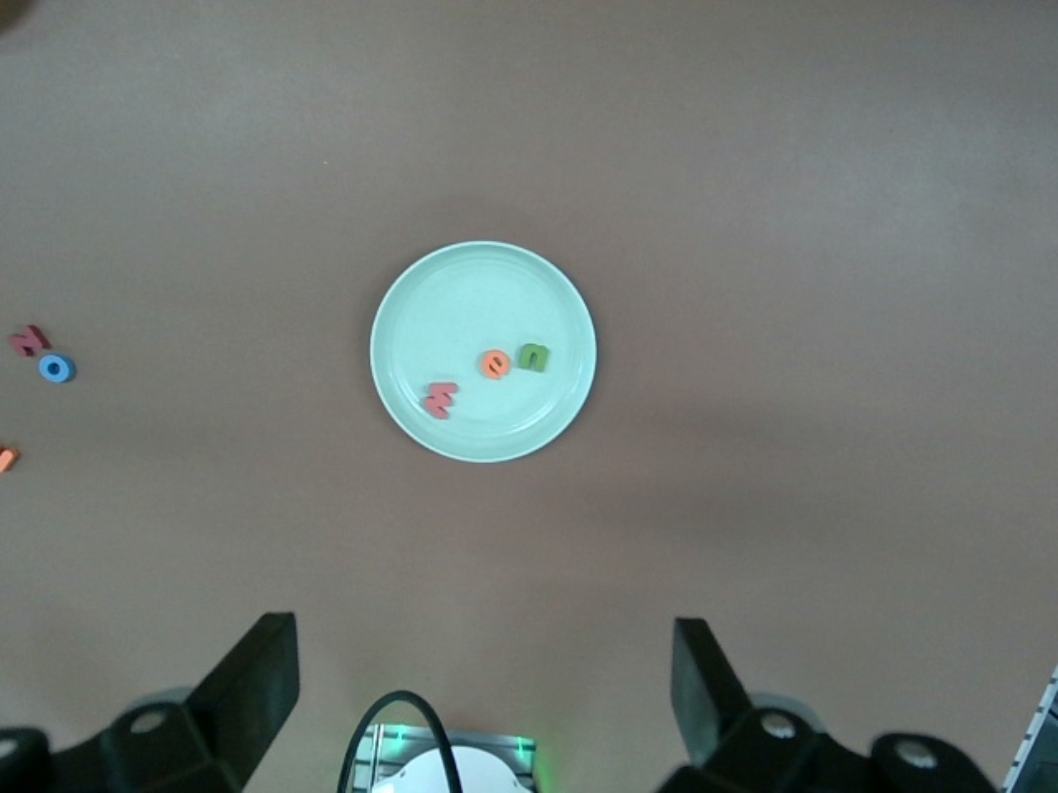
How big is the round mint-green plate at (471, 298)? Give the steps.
Actual span ≈ 19.8 cm
Opposite edges: (371, 351), (595, 351)
Apparent span = 595 − 371 = 224 px
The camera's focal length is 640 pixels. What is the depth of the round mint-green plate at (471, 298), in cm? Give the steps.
Depth = focal length × actual span ÷ apparent span = 640 × 19.8 ÷ 224 = 56.6 cm
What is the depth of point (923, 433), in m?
0.631
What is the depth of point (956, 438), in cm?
63.4
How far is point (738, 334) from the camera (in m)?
0.596
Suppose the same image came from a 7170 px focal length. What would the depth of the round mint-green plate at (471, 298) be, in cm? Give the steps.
Depth = focal length × actual span ÷ apparent span = 7170 × 19.8 ÷ 224 = 633.8 cm
